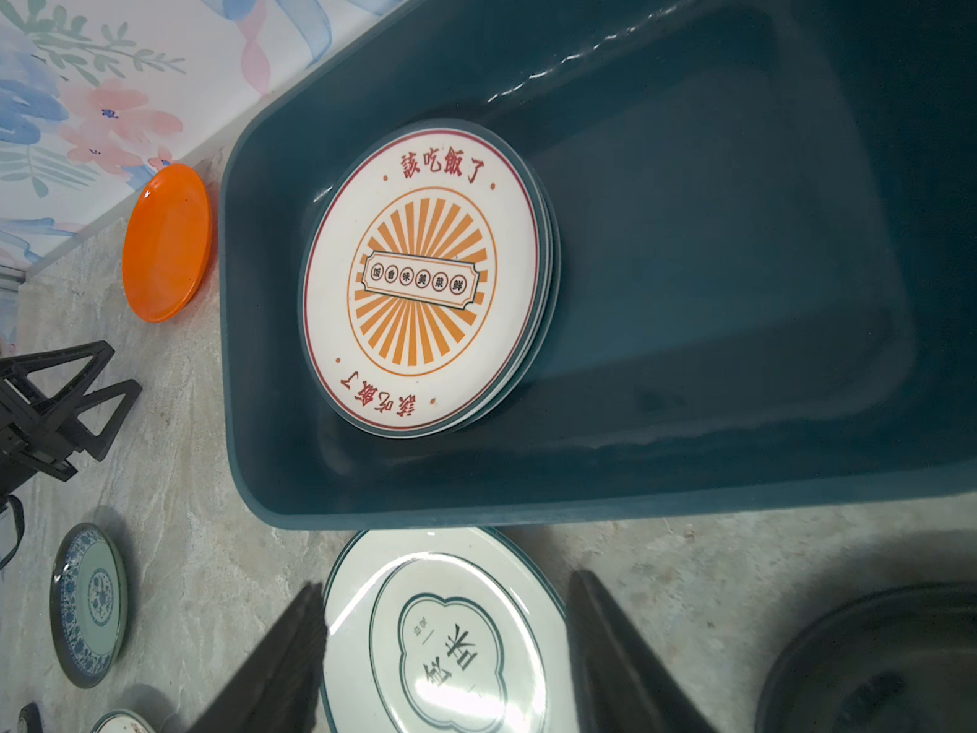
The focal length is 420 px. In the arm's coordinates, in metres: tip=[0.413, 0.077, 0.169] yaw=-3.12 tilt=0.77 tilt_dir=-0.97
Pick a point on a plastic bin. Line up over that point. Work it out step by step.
Plastic bin: pixel (796, 166)
Going straight down, the gripper lands at: (570, 513)
Error right in the picture ≈ 0.109 m
Error up in the picture ≈ 0.153 m
Picture right, in the arm's axes = (cos(yaw), sin(yaw)) = (cos(-3.12), sin(-3.12)) = (-1.000, -0.022)
Picture up, in the arm's axes = (-sin(yaw), cos(yaw)) = (0.022, -1.000)
Move = error right × picture right + error up × picture up = 0.109 × (-1.000, -0.022) + 0.153 × (0.022, -1.000) = (-0.106, -0.155) m
Goal = tip + move = (0.413, 0.077) + (-0.106, -0.155) = (0.307, -0.078) m
Distance to move = √((-0.106)² + (-0.155)²) = 0.188 m
Lined up before the move (within 0.02 m)? 0.188 ≥ 0.02, so no
